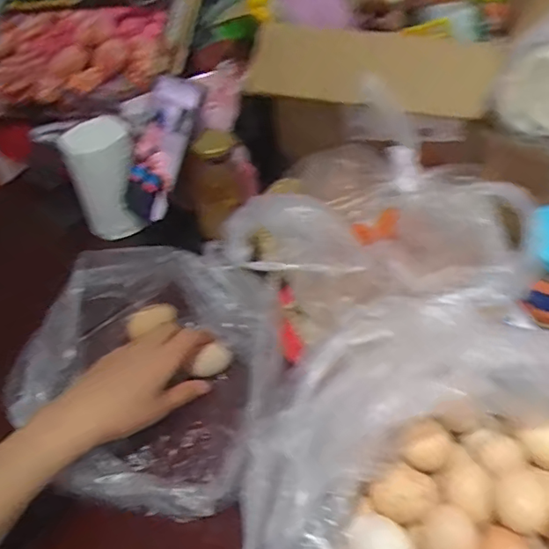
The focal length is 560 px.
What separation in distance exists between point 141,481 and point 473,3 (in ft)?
1.682

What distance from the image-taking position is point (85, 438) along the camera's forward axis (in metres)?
0.441

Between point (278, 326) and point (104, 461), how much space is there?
0.603 feet

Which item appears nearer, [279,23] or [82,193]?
[279,23]

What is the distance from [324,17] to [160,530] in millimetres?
534

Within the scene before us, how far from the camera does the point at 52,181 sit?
0.760 metres

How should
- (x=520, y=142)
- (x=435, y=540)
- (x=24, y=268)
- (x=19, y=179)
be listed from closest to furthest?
(x=435, y=540), (x=520, y=142), (x=24, y=268), (x=19, y=179)

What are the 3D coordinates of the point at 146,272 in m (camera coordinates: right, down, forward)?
(-0.126, -0.002, 0.545)

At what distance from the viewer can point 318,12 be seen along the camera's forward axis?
58.6 cm

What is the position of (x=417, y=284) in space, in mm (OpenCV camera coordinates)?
(118, 8, 458)

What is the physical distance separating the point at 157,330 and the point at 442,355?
0.265 meters

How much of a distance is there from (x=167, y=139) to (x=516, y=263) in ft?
1.276

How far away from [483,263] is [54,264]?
0.506 metres

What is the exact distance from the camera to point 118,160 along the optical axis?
26.04 inches

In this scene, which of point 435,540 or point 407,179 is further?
point 407,179

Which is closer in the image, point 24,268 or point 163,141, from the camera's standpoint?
point 163,141

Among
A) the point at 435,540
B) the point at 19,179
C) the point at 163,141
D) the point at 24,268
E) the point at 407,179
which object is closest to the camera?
the point at 435,540

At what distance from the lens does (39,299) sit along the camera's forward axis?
2.444ft

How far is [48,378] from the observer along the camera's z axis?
1.621ft

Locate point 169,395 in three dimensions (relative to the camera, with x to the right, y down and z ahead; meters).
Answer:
(-0.093, 0.107, 0.494)

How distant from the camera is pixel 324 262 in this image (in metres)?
0.418

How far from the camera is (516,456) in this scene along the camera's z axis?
1.387 feet

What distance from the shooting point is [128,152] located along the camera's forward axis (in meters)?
0.661
